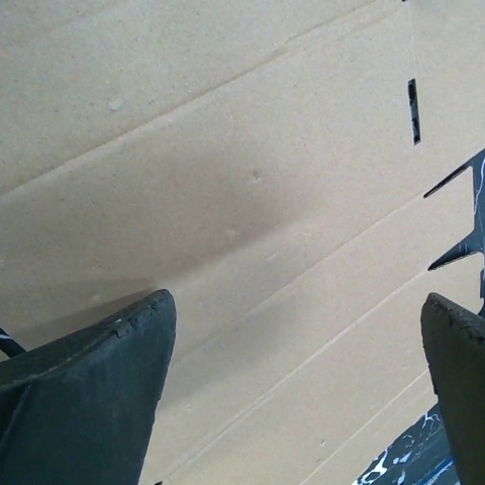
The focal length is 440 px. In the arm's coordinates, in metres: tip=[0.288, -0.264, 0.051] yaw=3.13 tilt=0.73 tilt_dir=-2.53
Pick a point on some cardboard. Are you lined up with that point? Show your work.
Cardboard: pixel (142, 146)
Going straight down, the gripper lands at: (247, 259)
Error right in the image ≈ -0.033 m
Error up in the image ≈ 0.051 m
Image right, in the arm's axes = (cos(yaw), sin(yaw)) = (cos(3.13), sin(3.13)) = (-1.000, 0.012)
Image up, in the arm's axes = (-sin(yaw), cos(yaw)) = (-0.012, -1.000)
Move = error right × image right + error up × image up = -0.033 × (-1.000, 0.012) + 0.051 × (-0.012, -1.000) = (0.032, -0.051) m
New position = tip + move = (0.288, -0.264) + (0.032, -0.051) = (0.320, -0.315) m
Length of the move = √(0.032² + (-0.051)²) = 0.060 m
Lined up (within 0.02 m)? 0.060 ≥ 0.02, so no
